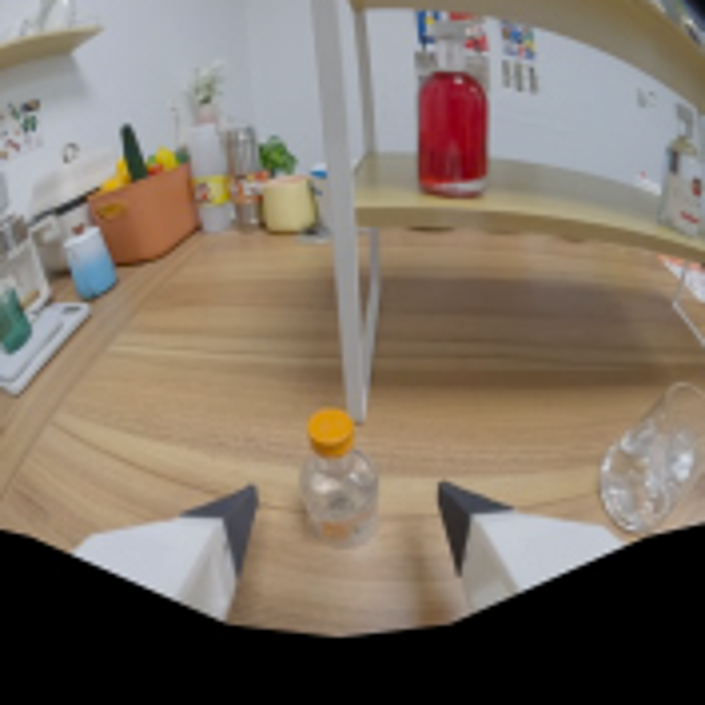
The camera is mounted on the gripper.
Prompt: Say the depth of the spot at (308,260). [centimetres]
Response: around 47.8 centimetres

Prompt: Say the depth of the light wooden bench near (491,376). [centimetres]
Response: around 28.4 centimetres

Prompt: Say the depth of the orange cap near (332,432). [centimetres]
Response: around 13.2 centimetres

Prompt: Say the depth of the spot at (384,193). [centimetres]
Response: around 17.3 centimetres

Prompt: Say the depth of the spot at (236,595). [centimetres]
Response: around 15.4 centimetres

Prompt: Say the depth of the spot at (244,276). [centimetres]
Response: around 45.4 centimetres

